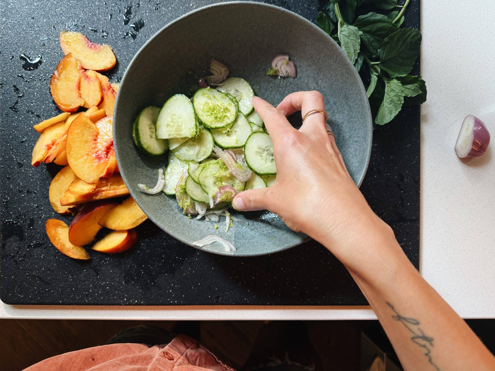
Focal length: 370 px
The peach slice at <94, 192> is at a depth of 35.0 centimeters.
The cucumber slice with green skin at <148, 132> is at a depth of 34.2 centimeters.
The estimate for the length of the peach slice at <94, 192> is 6.2 centimeters.
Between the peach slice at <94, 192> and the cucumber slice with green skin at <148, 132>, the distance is 7.7 centimeters.
